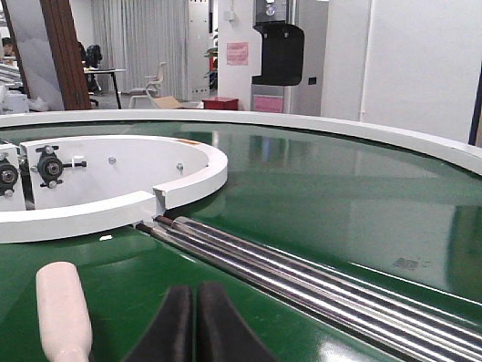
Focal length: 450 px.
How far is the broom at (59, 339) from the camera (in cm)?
35.5
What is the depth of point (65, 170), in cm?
114.1
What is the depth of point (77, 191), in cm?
116.6
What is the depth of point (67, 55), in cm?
200.3
